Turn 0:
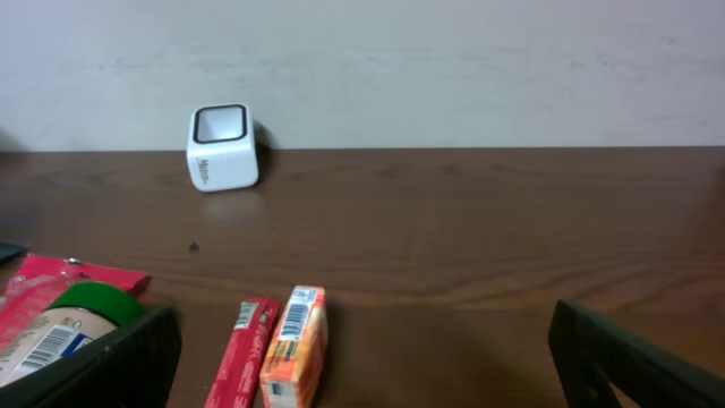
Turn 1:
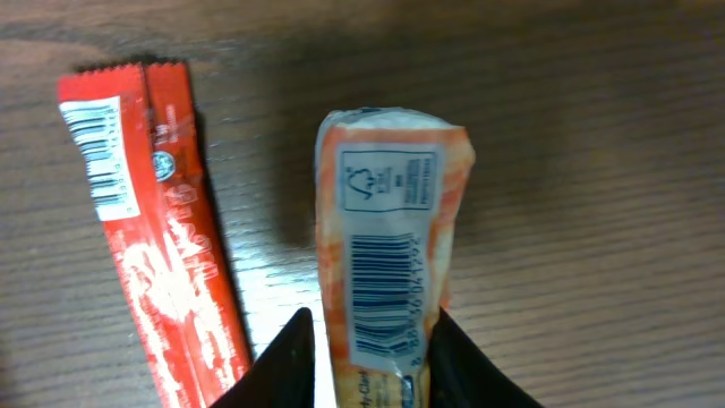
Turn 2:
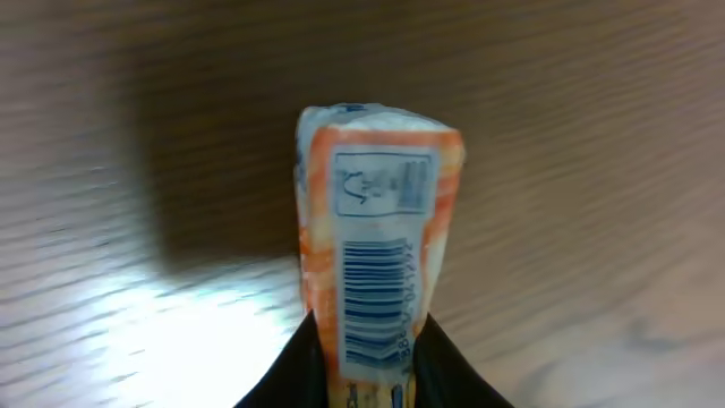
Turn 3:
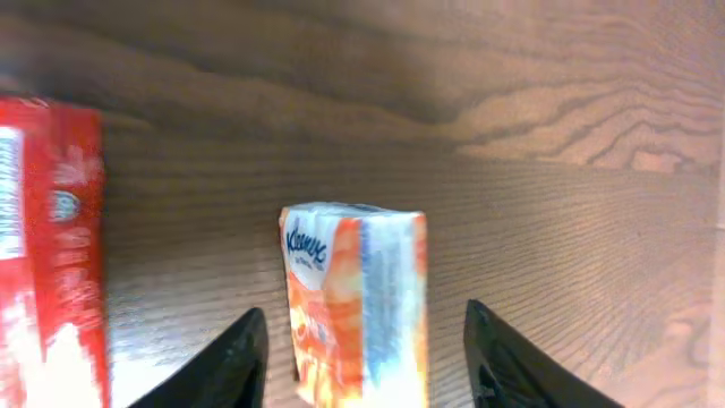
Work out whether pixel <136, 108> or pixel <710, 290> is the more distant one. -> pixel <710, 290>
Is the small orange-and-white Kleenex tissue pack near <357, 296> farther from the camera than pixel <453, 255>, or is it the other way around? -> pixel <453, 255>
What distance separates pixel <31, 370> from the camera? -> roughly 0.089 m
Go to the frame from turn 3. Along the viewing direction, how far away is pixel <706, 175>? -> roughly 0.440 m
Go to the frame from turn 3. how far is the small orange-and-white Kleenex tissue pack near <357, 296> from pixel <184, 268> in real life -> roughly 0.060 m
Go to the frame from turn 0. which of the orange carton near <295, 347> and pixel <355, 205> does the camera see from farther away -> pixel <355, 205>
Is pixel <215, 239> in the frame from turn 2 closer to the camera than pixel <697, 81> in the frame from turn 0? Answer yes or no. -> yes
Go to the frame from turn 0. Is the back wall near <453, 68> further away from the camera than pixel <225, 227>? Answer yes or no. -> yes
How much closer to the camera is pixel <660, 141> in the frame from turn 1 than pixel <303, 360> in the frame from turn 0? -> 0.102 m
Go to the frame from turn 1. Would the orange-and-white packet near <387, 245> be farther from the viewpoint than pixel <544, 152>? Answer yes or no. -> no
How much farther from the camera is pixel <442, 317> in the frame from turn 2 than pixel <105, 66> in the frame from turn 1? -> 0.043 m
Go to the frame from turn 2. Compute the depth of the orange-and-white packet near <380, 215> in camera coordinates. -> roughly 0.068 m
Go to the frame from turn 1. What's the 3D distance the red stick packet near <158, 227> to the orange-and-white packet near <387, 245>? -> roughly 0.068 m
